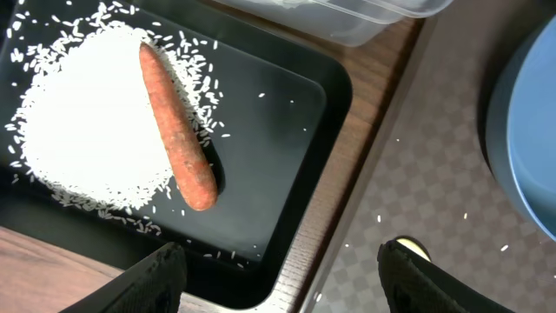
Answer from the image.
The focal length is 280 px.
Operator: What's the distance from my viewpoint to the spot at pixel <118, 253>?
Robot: The camera is separated from the spot at pixel <118, 253> by 20.7 centimeters.
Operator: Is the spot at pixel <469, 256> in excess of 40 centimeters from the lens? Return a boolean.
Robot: False
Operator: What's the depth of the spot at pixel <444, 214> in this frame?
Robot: The range from the camera to the spot at pixel <444, 214> is 23.6 centimeters.
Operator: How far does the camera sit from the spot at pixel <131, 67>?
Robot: From where the picture was taken, the spot at pixel <131, 67> is about 21.7 centimeters away.
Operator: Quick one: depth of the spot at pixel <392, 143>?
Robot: The camera is separated from the spot at pixel <392, 143> by 23.0 centimeters.
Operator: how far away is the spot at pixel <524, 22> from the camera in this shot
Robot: From the lens, the spot at pixel <524, 22> is about 22.5 centimeters away.
